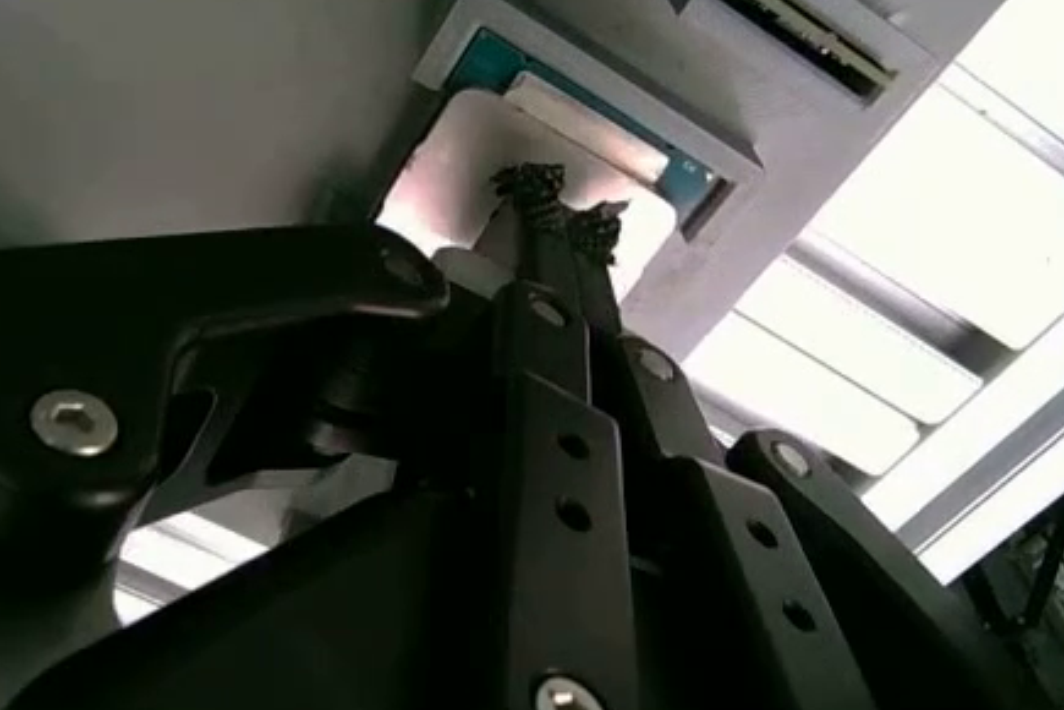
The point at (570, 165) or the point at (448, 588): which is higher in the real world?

The point at (448, 588)

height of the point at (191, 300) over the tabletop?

~8 centimetres

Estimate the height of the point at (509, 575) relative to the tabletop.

~11 centimetres

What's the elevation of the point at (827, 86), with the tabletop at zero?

~3 centimetres

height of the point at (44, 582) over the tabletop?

~11 centimetres

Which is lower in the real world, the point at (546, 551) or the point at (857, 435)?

The point at (857, 435)

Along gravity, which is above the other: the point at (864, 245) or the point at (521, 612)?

The point at (521, 612)

